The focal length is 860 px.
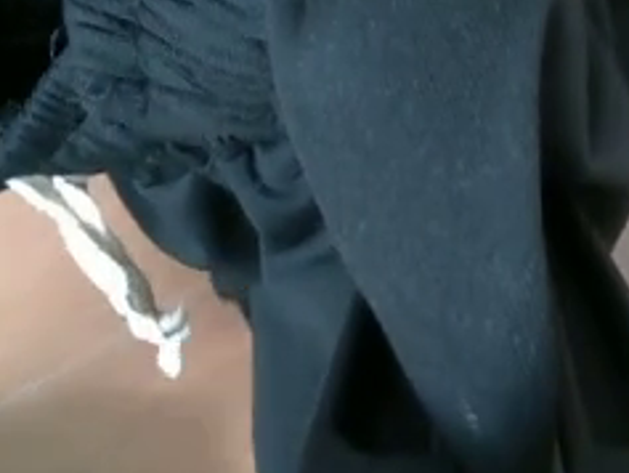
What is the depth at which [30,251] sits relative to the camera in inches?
50.97

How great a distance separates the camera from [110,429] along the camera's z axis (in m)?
1.189

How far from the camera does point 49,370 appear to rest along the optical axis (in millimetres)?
1221

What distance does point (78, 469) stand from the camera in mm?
1166

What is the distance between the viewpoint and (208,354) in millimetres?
1238

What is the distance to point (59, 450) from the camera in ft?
3.855
